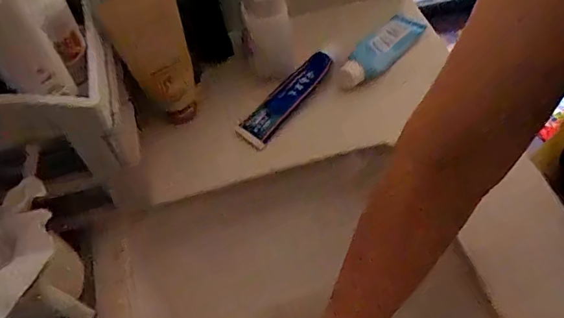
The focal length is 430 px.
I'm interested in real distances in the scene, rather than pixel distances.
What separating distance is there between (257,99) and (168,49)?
5.92 inches

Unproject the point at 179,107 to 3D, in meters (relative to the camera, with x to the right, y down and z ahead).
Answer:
(-0.119, -0.060, 0.500)

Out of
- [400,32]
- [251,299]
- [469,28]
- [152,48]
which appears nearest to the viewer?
[469,28]

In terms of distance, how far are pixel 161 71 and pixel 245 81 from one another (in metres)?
0.128

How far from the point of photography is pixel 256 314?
51.6 cm

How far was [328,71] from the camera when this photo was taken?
536mm

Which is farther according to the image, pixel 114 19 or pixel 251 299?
pixel 251 299

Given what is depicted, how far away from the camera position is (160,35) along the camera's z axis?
0.432 m

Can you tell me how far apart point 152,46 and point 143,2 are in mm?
48

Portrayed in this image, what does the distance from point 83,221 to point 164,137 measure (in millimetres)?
137

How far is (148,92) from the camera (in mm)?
464

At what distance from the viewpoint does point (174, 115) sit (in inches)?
19.67

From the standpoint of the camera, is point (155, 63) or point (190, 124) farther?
point (190, 124)

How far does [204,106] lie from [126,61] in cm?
11.6

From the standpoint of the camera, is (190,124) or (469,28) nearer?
(469,28)

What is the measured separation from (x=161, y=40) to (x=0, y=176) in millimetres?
193

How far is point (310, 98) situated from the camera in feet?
1.714

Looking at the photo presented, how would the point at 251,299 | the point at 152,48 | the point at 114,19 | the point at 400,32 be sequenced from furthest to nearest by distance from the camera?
the point at 400,32
the point at 251,299
the point at 152,48
the point at 114,19

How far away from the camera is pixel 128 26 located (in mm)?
405

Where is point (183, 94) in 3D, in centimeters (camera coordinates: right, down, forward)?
(-11.4, -7.5, 49.6)

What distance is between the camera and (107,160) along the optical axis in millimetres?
406

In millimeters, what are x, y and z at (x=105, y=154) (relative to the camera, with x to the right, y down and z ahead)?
(-165, -4, 401)

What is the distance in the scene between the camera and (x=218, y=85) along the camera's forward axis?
1.738 feet
